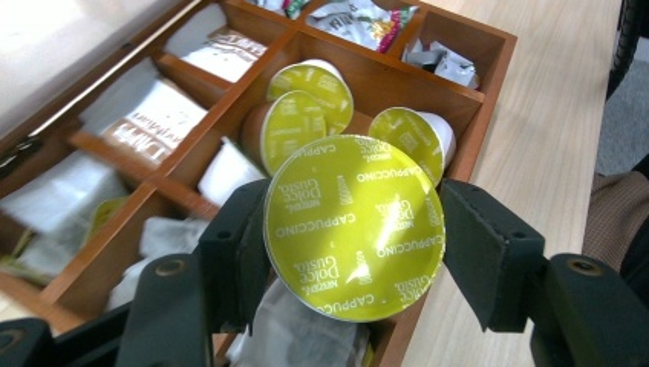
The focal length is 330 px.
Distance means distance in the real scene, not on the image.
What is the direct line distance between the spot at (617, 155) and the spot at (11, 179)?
~127.1 centimetres
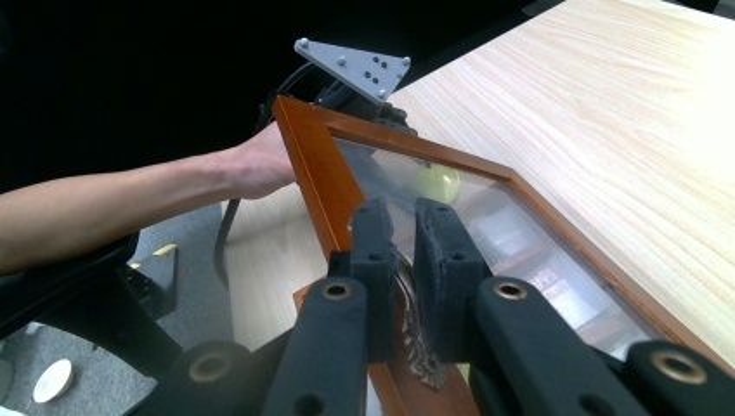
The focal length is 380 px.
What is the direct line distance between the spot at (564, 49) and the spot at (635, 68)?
~8.6 centimetres
